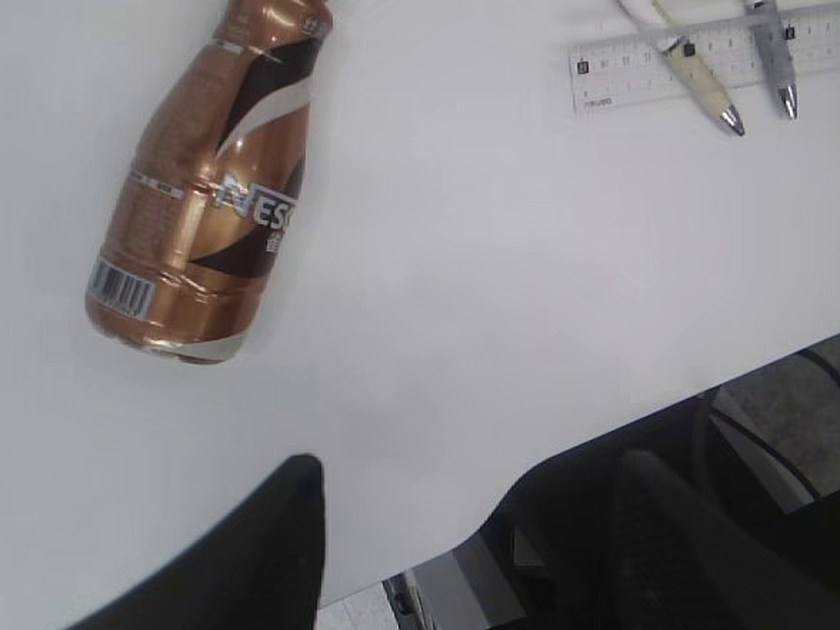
Tell me how far the end effector's fingertips are from the ruler.
It measures 25.6cm.

